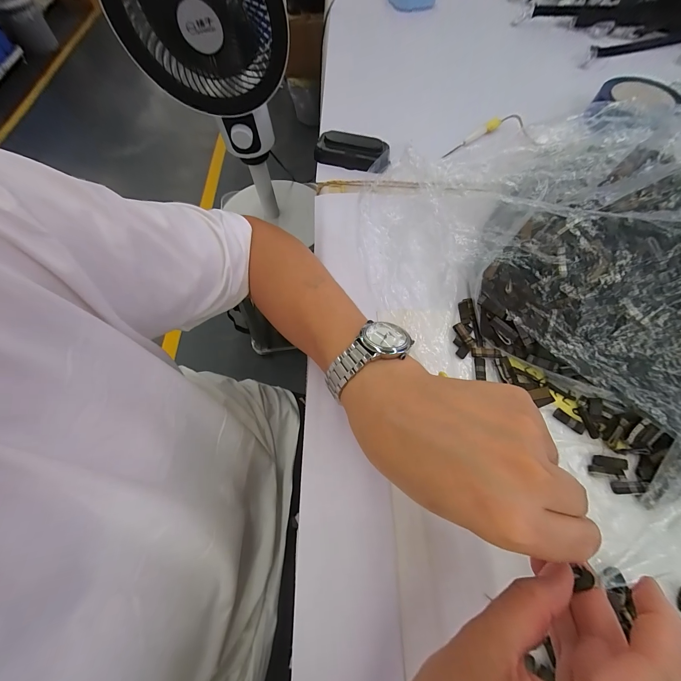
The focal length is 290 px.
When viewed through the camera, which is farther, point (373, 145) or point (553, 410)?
point (373, 145)

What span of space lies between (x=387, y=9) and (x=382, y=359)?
88.5cm

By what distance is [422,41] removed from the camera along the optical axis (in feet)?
2.446

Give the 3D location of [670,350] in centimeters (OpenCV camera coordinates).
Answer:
(26.8, 0.8, 23.4)

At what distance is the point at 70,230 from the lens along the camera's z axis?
0.171 m

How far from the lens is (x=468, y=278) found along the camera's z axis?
33.7 cm

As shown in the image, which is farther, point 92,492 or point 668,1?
point 668,1

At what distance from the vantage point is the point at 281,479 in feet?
1.430

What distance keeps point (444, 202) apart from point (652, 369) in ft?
0.843

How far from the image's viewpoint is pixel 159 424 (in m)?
0.228

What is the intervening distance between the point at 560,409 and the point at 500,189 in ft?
0.778

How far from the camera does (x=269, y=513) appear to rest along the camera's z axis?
38.0 centimetres

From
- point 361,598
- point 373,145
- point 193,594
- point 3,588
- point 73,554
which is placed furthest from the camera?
point 373,145

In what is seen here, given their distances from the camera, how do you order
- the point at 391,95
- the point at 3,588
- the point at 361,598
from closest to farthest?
the point at 3,588 → the point at 361,598 → the point at 391,95

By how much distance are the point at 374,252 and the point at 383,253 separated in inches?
0.47

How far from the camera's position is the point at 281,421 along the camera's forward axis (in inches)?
18.53

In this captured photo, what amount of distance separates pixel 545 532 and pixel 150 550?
255 mm

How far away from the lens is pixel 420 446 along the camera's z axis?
0.519ft

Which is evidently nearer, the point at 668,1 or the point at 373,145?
the point at 373,145

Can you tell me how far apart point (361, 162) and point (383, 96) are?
724 millimetres

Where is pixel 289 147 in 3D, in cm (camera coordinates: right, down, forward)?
(-24.1, -91.3, 136.1)

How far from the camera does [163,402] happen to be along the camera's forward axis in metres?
0.231

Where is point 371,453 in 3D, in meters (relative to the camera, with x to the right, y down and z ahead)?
(0.019, 0.070, 0.178)
